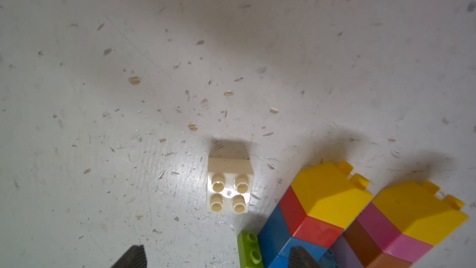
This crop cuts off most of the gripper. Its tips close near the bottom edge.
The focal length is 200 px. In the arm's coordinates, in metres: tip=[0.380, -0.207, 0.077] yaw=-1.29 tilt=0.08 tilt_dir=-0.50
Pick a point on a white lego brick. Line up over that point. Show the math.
White lego brick: pixel (230, 173)
Where the gripper would land: (213, 199)
Gap right in the image ≈ 0.012 m
Gap up in the image ≈ 0.019 m
Image right, in the arm's axes = (cos(yaw), sin(yaw)) = (cos(-1.29), sin(-1.29)) = (0.277, -0.961)
Image up, in the arm's axes = (-sin(yaw), cos(yaw)) = (0.961, 0.277)
Move = gap right × image right + gap up × image up = 0.012 × (0.277, -0.961) + 0.019 × (0.961, 0.277) = (0.022, -0.006) m
New position = tip + move = (0.380, -0.207) + (0.022, -0.006) = (0.402, -0.213) m
Length of the move = √(0.022² + (-0.006)²) = 0.023 m
Lined up before moving (within 0.02 m)? 0.023 ≥ 0.02, so no
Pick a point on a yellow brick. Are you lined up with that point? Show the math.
Yellow brick: pixel (333, 197)
Where the gripper would land: (213, 199)
Gap right in the image ≈ 0.075 m
Gap up in the image ≈ 0.008 m
Image right, in the arm's axes = (cos(yaw), sin(yaw)) = (cos(-1.29), sin(-1.29)) = (0.277, -0.961)
Image up, in the arm's axes = (-sin(yaw), cos(yaw)) = (0.961, 0.277)
Move = gap right × image right + gap up × image up = 0.075 × (0.277, -0.961) + 0.008 × (0.961, 0.277) = (0.028, -0.070) m
New position = tip + move = (0.380, -0.207) + (0.028, -0.070) = (0.408, -0.277) m
Length of the move = √(0.028² + (-0.070)²) = 0.075 m
Lined up (within 0.02 m)? 0.075 ≥ 0.02, so no
